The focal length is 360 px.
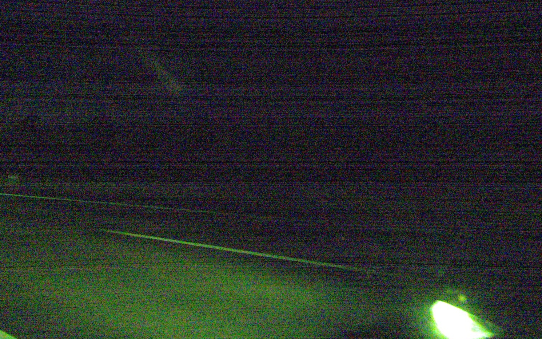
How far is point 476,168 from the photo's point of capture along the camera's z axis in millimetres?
41165

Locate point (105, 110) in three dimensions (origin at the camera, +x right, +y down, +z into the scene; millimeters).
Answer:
(-25012, -8655, 53587)

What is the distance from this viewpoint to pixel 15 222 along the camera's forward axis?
945 centimetres

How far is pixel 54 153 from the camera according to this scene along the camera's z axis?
5519cm

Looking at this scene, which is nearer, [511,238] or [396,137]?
[511,238]

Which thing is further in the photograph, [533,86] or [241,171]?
[241,171]

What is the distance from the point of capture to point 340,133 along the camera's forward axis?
4312 cm

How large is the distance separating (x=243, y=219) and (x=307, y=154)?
100 feet

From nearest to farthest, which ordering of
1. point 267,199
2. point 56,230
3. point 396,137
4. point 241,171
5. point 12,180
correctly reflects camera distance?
point 56,230
point 267,199
point 12,180
point 241,171
point 396,137

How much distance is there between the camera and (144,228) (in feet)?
28.6

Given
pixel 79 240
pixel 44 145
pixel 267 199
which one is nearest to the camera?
pixel 79 240

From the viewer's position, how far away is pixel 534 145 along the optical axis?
859 inches

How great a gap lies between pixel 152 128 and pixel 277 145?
15.7m

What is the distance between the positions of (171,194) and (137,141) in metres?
30.7

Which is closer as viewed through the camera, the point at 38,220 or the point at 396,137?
the point at 38,220

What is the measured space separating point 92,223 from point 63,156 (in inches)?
2144

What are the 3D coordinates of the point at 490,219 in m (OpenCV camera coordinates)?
(6.57, 1.42, 10.81)

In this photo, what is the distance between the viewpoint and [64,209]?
1223 cm

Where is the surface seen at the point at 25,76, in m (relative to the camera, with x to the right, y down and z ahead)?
(-52.71, -19.19, 75.72)

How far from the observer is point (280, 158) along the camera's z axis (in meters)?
40.2

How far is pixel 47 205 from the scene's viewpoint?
1350 centimetres

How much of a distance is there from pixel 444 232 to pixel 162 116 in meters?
40.3

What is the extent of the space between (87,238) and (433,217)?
9.26m
